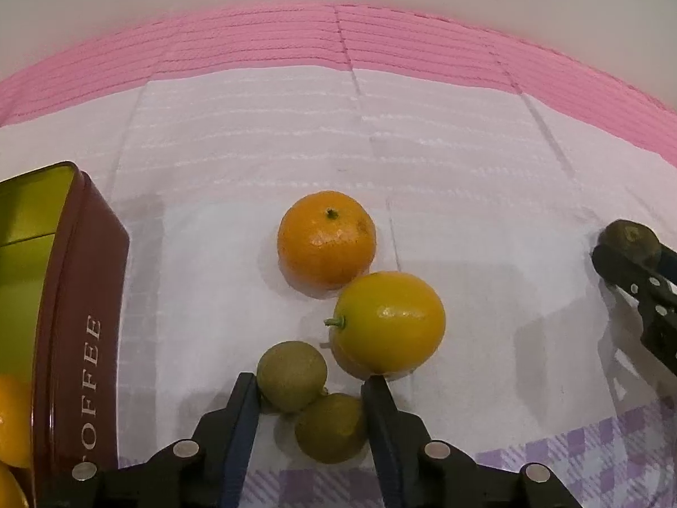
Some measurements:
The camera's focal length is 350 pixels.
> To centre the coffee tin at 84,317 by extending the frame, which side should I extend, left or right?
left
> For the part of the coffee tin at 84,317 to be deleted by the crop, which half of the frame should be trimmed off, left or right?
left
